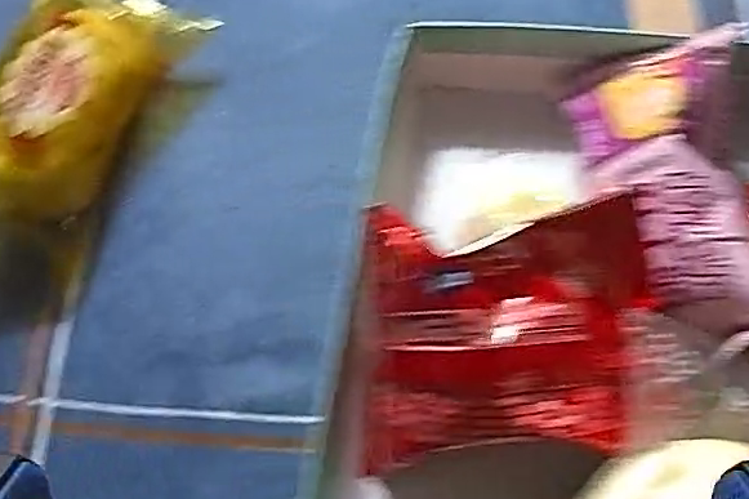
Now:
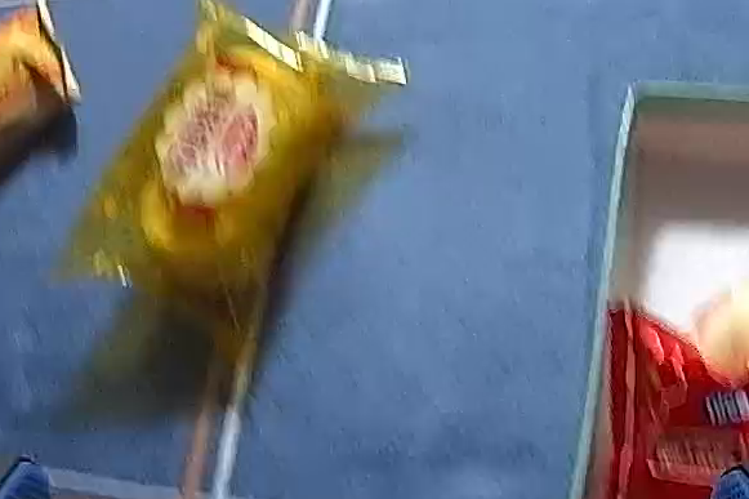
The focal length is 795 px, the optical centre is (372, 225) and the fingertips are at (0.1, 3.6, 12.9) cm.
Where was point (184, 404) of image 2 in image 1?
[24, 318]
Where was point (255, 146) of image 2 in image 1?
[82, 87]
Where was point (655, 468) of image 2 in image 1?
[405, 352]
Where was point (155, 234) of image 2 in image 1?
out of view
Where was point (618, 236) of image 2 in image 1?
[387, 153]
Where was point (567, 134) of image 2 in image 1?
[364, 71]
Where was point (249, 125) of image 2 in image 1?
[77, 70]
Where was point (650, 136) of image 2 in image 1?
[428, 66]
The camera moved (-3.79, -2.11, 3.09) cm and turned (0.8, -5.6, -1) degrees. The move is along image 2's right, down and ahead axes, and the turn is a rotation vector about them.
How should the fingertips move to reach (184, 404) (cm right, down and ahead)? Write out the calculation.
Match in image 1: (24, 318)
Lens distortion: large, but it mostly cancels out here
Without the rotation = (24, 318) rotated by (-0.8, 5.6, 1) degrees = (111, 320)
Parallax in y = 320 - 404 = -84 px
Pixels from centre = 320 - 225 = 95 px
Depth = (focal length × move down - pixels from centre × move ahead) / parallax = (795 × (-2.11) - 95 × 3.09) / (-84) = (-1677.45 - 293.55) / (-84) = -1971 / (-84) = 23.5 cm
Right of the camera ≈ -5.8 cm
Down from the camera ≈ 5.5 cm
Offset = (right, down, depth) - fingertips = (-5.8, 5.5, 23.5) - (0.1, 3.6, 12.9) = (-5.9, 1.9, 10.6) cm
Would closing now pinch that exact spot? no
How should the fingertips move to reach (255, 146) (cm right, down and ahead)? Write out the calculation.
Match in image 1: (82, 87)
Lens distortion: too large to triangulate
Depth by eye ≈ 22.6 cm
Right of the camera = (x - centre x) × depth / focal length = (255 - 372) × 22.6 / 795 = -3.3 cm
Down from the camera = (y - centre y) × depth / focal length = (146 - 225) × 22.6 / 795 = -2.2 cm
Offset = (right, down, depth) - fingertips = (-3.3, -2.2, 22.6) - (0.1, 3.6, 12.9) = (-3.4, -5.8, 9.7) cm
Would closing now pinch that exact spot? no
